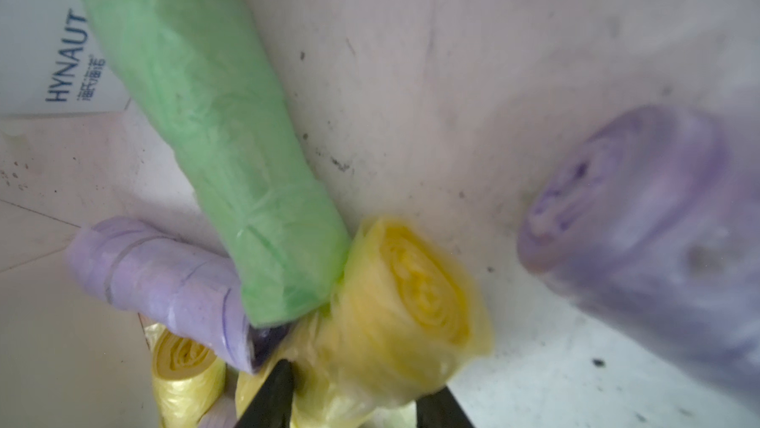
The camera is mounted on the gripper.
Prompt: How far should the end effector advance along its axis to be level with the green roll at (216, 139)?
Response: That'd be 1.2 cm.

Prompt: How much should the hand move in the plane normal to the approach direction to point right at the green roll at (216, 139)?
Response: Move 3.7 cm to the left and 6.9 cm up.

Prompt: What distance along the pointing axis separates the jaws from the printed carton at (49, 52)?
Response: 3.5 cm forward.

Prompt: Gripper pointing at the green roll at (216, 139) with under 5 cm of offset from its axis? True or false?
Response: False

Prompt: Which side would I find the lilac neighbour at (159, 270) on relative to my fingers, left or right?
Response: Looks like left.

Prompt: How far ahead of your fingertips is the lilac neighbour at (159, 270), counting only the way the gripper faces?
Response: I'd say 3.6 cm.

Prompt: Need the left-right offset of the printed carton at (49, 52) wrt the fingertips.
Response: 9.5 cm to the left.

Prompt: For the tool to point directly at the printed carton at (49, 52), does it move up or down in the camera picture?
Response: Up, in the image.

